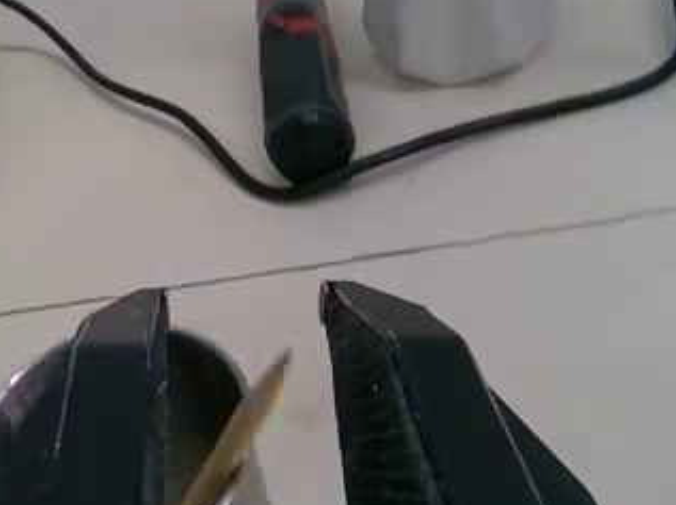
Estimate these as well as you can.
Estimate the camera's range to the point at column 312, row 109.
32.6 cm

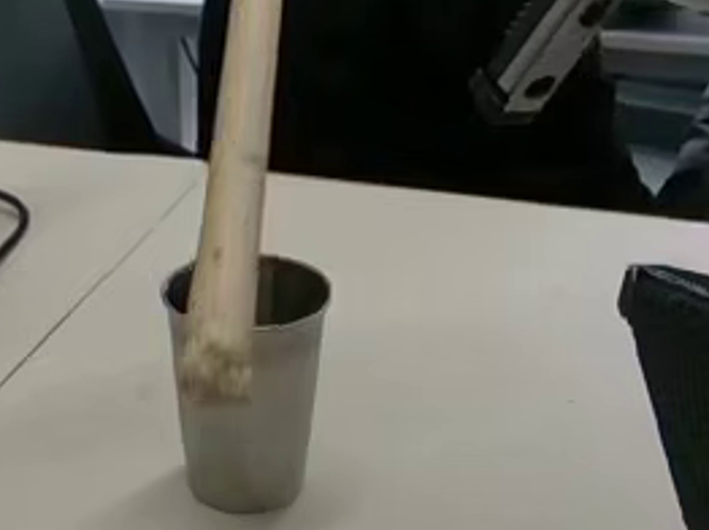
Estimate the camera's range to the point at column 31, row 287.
56.6 cm

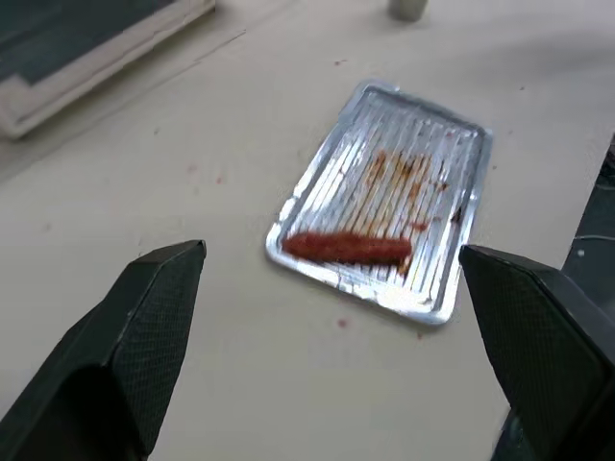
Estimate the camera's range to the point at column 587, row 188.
32.2 cm

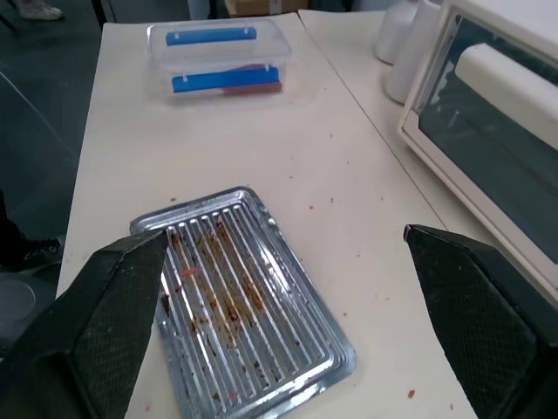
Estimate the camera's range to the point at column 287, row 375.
26.4 cm

